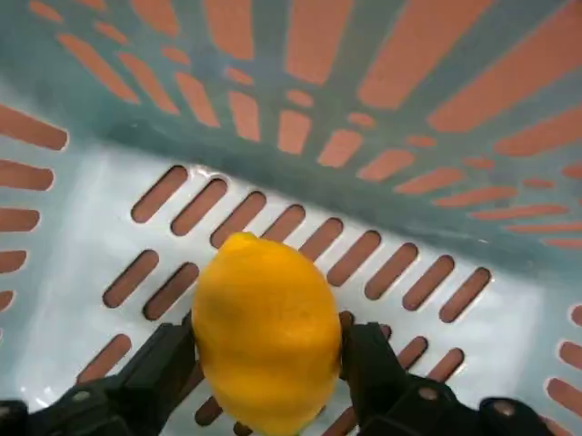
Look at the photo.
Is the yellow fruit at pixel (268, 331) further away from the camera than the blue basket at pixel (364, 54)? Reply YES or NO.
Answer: YES
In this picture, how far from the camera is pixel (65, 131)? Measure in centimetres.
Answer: Looks like 16.0 centimetres.
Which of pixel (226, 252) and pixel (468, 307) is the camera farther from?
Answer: Farther: pixel (468, 307)
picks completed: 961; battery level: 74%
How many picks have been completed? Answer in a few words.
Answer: 961 picks
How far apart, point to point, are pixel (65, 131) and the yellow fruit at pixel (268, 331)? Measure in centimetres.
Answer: My estimate is 13.0 centimetres.
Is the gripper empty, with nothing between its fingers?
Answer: No, it isn't empty.
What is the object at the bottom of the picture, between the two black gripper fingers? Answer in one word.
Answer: Lemon
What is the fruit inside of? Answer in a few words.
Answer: A plastic basket
